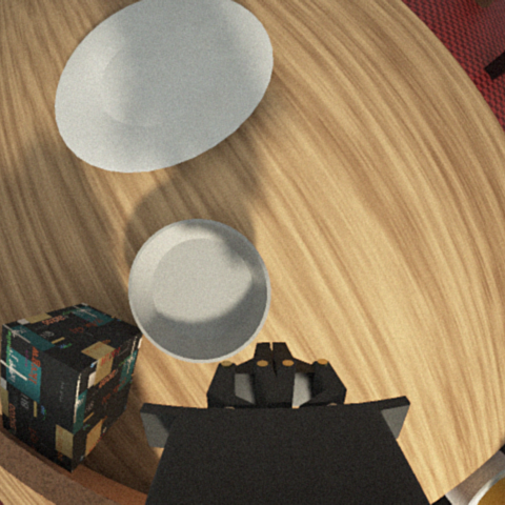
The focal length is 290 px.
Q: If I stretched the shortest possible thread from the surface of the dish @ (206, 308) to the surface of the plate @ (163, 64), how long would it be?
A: 3.8 cm
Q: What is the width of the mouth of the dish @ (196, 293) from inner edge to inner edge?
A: 8.4 cm
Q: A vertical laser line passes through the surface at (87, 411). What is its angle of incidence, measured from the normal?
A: 90 degrees
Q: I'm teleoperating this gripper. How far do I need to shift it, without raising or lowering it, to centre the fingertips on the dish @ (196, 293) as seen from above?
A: 5.3 cm
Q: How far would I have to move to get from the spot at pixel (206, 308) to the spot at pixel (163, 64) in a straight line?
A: 18.8 cm
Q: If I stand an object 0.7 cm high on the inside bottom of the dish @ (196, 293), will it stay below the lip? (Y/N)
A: Y
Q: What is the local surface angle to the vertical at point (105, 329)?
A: 0 degrees
